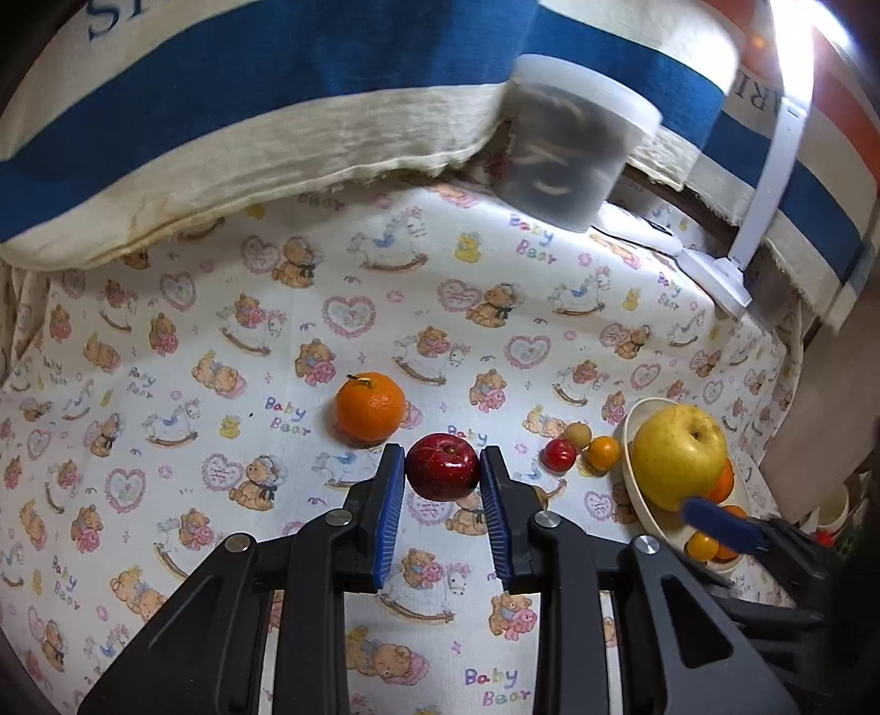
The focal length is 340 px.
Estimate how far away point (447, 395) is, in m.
0.254
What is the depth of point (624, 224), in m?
0.227
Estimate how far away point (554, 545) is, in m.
0.069
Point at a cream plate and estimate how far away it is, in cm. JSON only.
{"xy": [652, 520], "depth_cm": 18.6}
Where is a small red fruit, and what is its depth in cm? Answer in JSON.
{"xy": [441, 465], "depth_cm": 11.3}
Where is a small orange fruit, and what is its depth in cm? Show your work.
Pixel: (371, 403)
Edges: (353, 437), (386, 375)
Span in the image = √((386 − 353)² + (437 − 375)²) = 70 px
Physical span ≈ 4.4 cm
Depth = focal length × physical span ÷ span in the image = 340 × 4.4 ÷ 70 = 21.4 cm
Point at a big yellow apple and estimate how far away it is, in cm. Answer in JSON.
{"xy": [680, 450], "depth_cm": 18.9}
